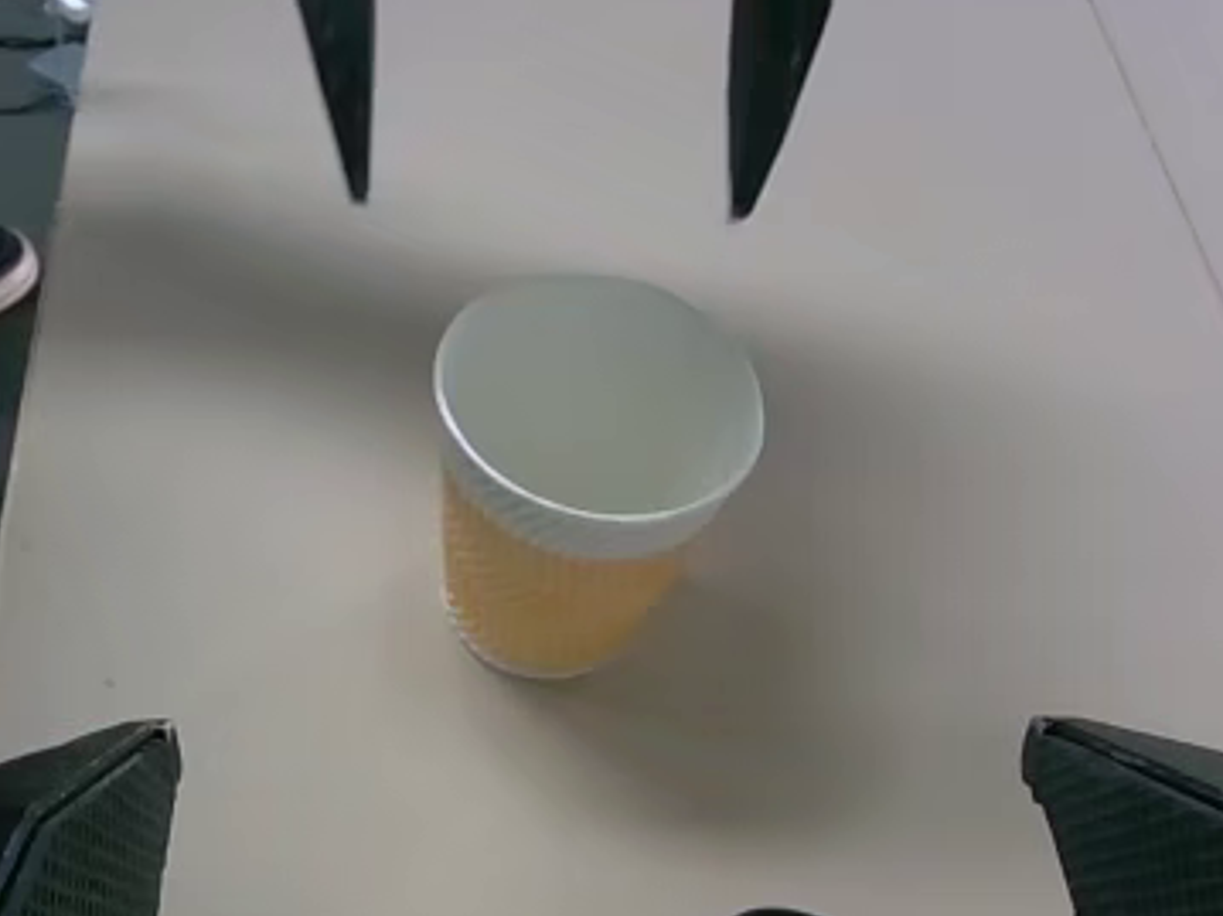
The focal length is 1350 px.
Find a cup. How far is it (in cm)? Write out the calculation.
Position in the image: (601, 417)
Opposite edges: (599, 277), (599, 662)
Size in pixels = 662 − 277 = 385 px
True size ≈ 9.5 cm
Distance = focal length × true size / size in pixels = 1350 × 9.5 / 385 = 33.3 cm
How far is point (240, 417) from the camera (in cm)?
39.2
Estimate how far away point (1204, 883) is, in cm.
8.0
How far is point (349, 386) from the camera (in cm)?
40.2
